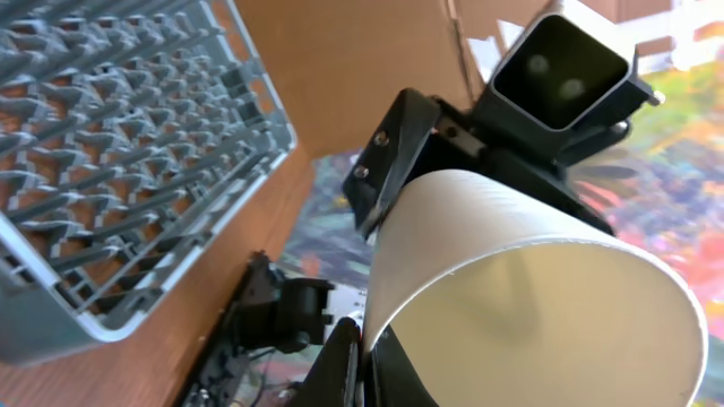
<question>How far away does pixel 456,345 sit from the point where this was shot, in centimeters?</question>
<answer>13.6 centimeters</answer>
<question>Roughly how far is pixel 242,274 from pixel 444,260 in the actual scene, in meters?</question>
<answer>0.572 meters</answer>
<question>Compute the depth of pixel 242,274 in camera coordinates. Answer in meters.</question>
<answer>0.599 meters</answer>
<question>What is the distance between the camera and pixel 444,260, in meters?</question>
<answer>0.079 meters</answer>
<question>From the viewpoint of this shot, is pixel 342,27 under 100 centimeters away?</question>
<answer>Yes</answer>
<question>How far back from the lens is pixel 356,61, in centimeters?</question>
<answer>83.7 centimeters</answer>
